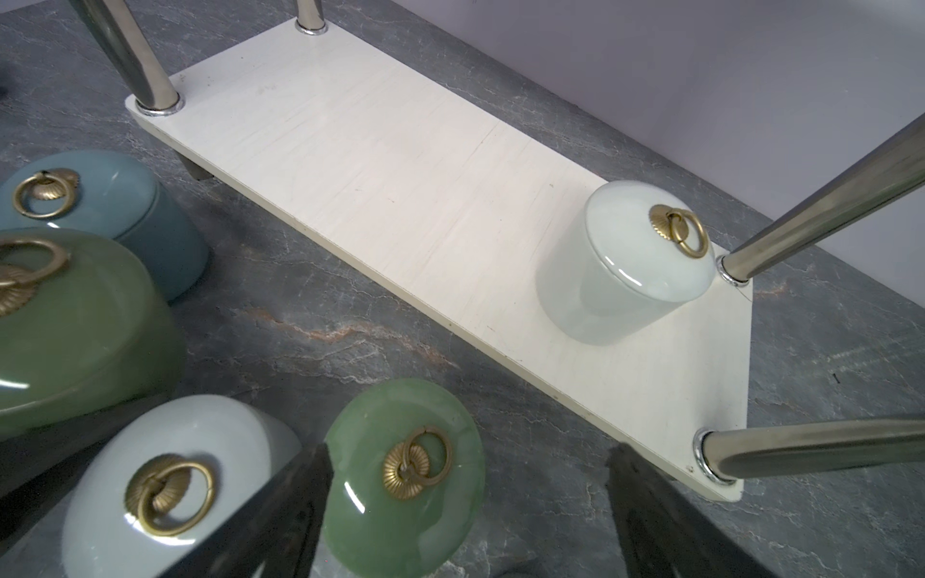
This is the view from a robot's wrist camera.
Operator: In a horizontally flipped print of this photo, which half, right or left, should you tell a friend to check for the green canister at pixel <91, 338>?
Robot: right
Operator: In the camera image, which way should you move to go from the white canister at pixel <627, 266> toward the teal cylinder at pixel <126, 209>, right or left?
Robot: left
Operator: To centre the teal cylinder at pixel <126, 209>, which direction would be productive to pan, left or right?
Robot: left
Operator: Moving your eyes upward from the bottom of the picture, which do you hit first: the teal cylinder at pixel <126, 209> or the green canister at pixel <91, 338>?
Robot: the green canister
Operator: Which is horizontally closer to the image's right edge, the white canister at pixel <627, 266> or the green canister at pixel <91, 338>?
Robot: the white canister
